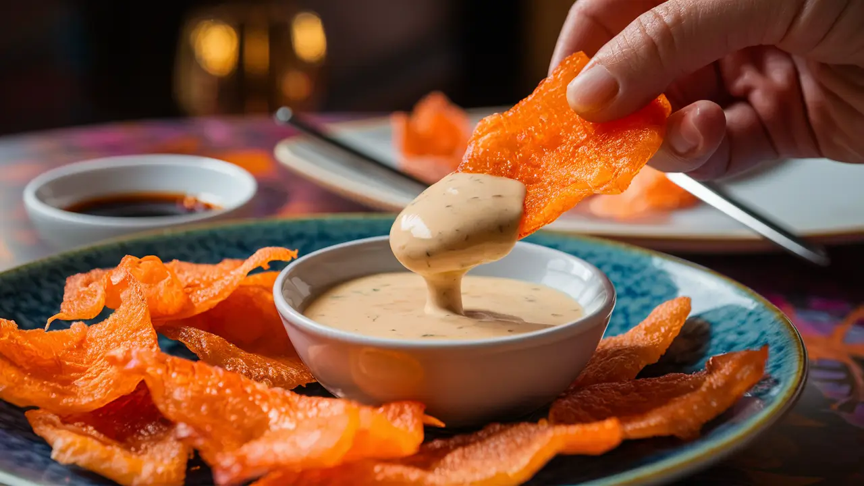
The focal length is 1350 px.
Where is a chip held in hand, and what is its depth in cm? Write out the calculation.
Location: (562, 147)
Edges: (459, 166), (664, 131)
Apparent size = √((664 − 459)² + (166 − 131)²) = 208 px
True size ≈ 5.9 cm
Depth = focal length × true size / apparent size = 1350 × 5.9 / 208 = 38.3 cm
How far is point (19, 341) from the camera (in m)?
0.349
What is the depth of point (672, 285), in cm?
41.9
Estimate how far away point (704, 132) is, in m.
0.379
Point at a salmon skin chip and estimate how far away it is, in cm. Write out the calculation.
Location: (164, 285)
Edges: (48, 320), (295, 256)
Apparent size = √((295 − 48)² + (320 − 256)²) = 255 px
True size ≈ 7.2 cm
Depth = focal length × true size / apparent size = 1350 × 7.2 / 255 = 38.1 cm
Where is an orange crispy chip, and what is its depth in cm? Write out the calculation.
Location: (268, 421)
Edges: (113, 356), (416, 449)
Apparent size = √((416 − 113)² + (449 − 356)²) = 317 px
True size ≈ 7.4 cm
Depth = focal length × true size / apparent size = 1350 × 7.4 / 317 = 31.5 cm
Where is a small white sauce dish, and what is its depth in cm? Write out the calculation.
Location: (444, 360)
Edges: (286, 327), (595, 345)
Apparent size = √((595 − 286)² + (345 − 327)²) = 310 px
True size ≈ 7.9 cm
Depth = focal length × true size / apparent size = 1350 × 7.9 / 310 = 34.4 cm
